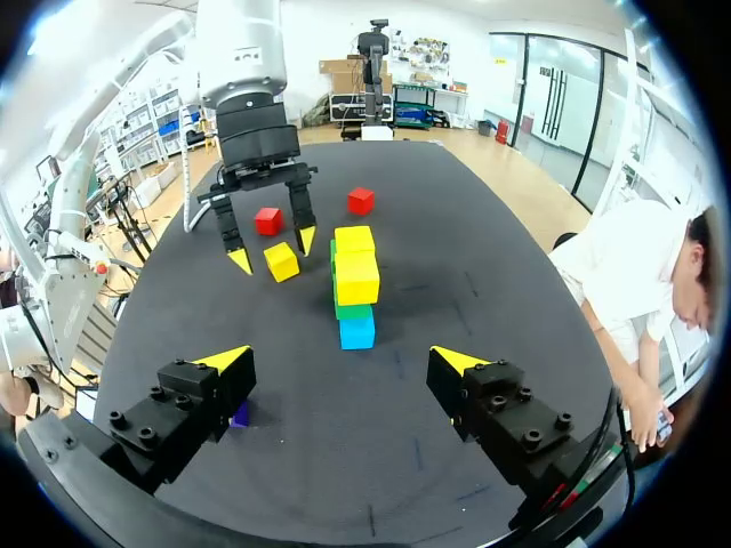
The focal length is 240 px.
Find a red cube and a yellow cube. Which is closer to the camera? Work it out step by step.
Red cube: at (361, 200), depth ≈ 35.5 cm
Yellow cube: at (280, 257), depth ≈ 26.8 cm
Comparison: 26.8 < 35.5
Closer: yellow cube
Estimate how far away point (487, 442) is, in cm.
4.7
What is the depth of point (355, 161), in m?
0.516
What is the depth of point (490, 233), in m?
0.336
